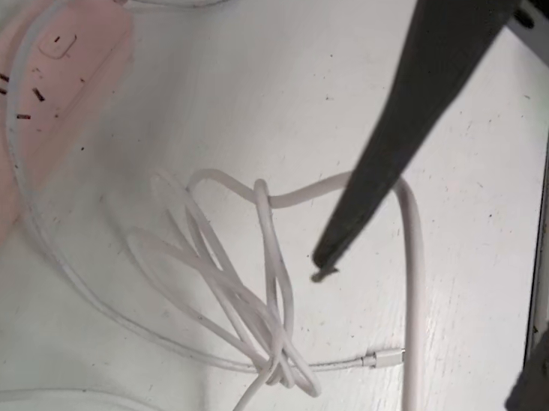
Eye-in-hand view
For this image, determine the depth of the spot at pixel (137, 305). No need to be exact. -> Roughly 29 cm.
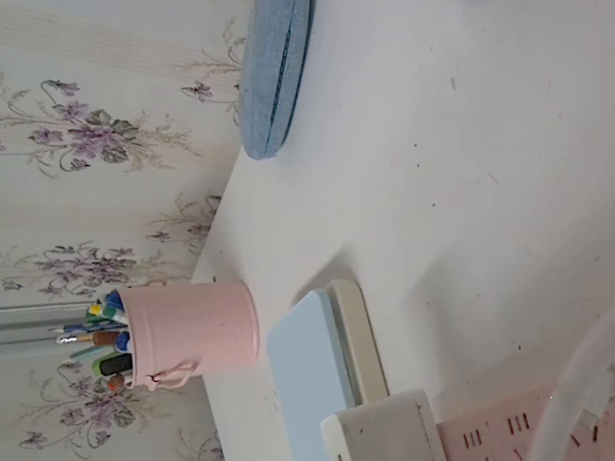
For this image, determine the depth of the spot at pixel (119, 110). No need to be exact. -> Roughly 68 cm.
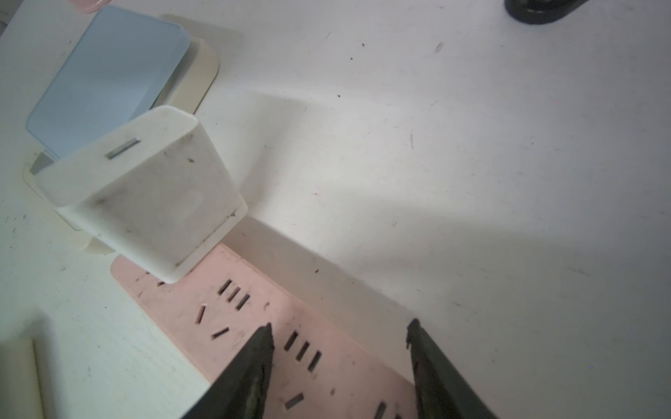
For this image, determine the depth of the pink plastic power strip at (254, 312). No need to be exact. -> Roughly 10 cm.
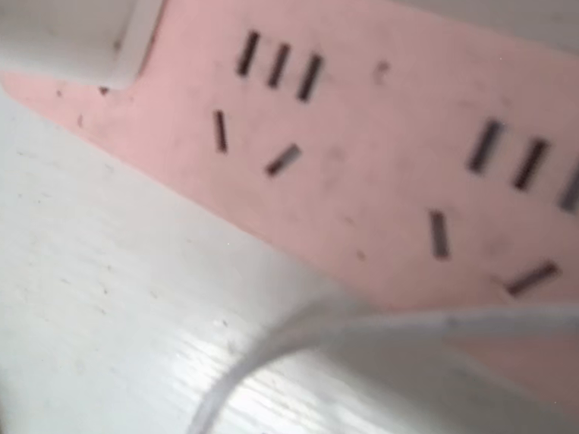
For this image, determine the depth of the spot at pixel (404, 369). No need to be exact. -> Roughly 12 cm.
